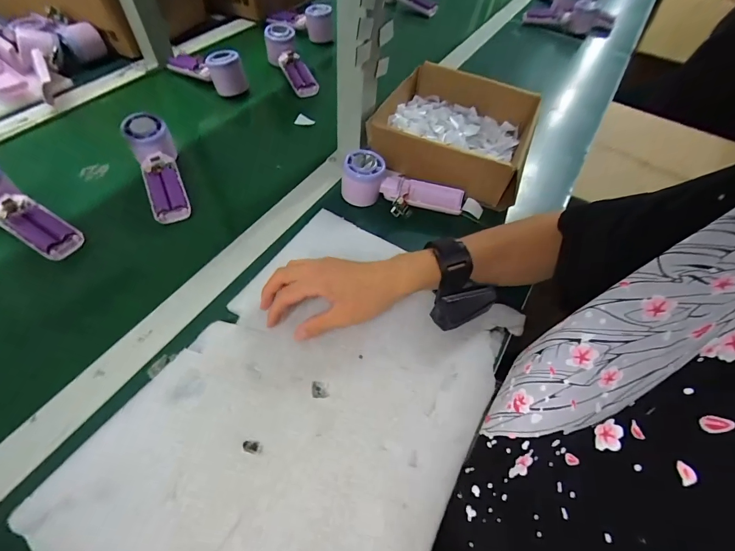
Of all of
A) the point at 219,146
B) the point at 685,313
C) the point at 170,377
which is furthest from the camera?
the point at 219,146

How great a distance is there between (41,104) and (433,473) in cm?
76.7

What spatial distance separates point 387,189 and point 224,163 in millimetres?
456

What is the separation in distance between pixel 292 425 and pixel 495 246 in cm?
27.5

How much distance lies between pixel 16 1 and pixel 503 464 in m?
1.039

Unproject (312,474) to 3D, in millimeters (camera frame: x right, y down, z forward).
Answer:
(-47, 168, 302)

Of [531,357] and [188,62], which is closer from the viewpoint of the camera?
[531,357]

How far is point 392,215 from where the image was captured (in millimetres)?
476

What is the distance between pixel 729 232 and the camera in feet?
0.673

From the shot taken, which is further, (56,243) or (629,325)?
(56,243)

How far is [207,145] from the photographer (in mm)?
731

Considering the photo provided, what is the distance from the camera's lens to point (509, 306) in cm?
40.5

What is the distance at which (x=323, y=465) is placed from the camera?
30.6 centimetres

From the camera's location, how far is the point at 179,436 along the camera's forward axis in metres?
0.308

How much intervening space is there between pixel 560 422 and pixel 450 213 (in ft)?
0.981

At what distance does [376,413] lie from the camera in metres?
0.335

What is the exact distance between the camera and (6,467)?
29.4 cm

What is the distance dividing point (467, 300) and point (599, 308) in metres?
0.133

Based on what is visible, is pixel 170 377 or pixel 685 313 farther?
pixel 170 377

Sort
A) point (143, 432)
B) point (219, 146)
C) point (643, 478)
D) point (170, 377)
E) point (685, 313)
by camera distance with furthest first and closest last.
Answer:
point (219, 146) → point (170, 377) → point (143, 432) → point (685, 313) → point (643, 478)

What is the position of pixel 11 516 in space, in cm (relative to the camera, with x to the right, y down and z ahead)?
(-26.9, 18.2, 27.1)

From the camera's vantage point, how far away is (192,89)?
65.4 centimetres

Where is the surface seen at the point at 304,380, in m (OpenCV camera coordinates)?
(-0.062, 0.102, 0.351)
